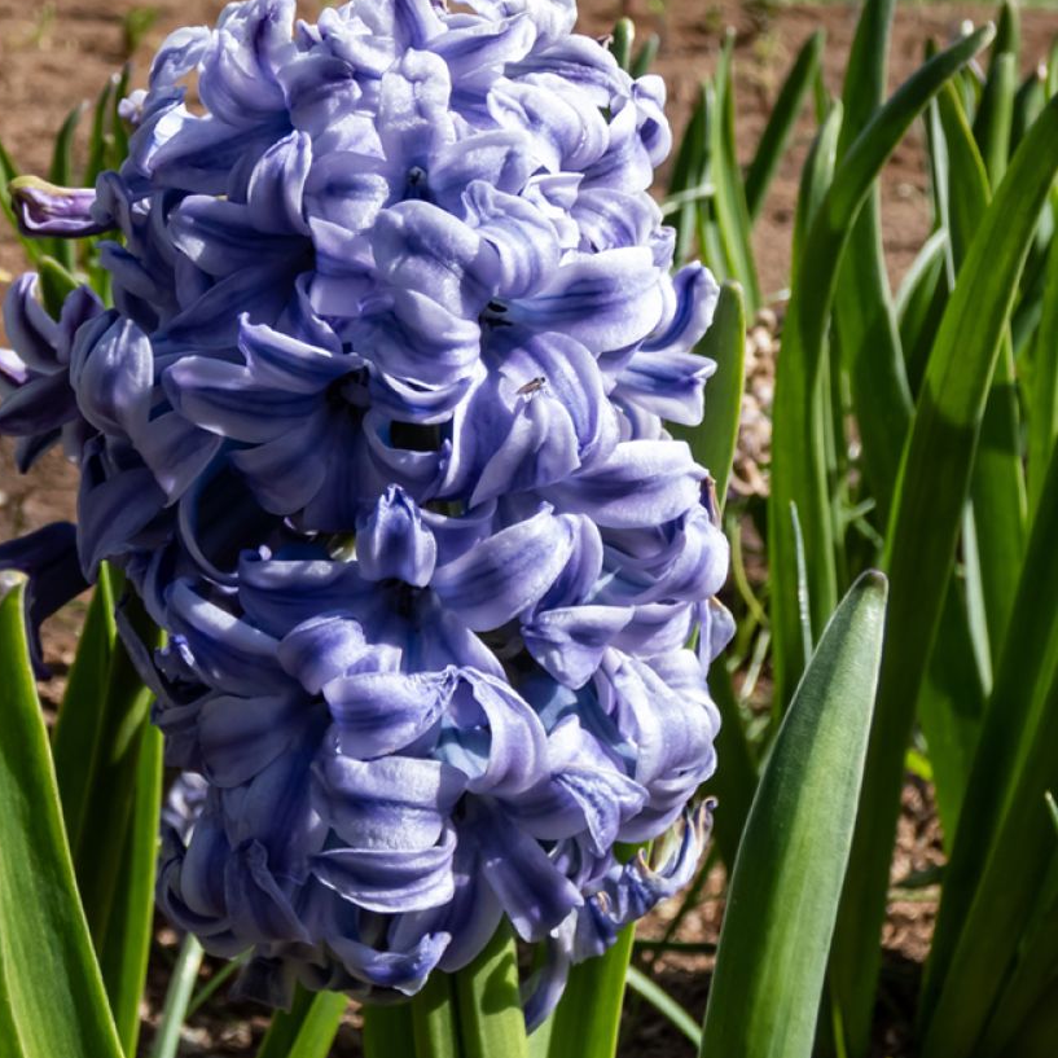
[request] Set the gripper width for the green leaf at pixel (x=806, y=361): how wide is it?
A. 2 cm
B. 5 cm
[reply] A
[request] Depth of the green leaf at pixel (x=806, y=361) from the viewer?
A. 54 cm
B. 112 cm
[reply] A
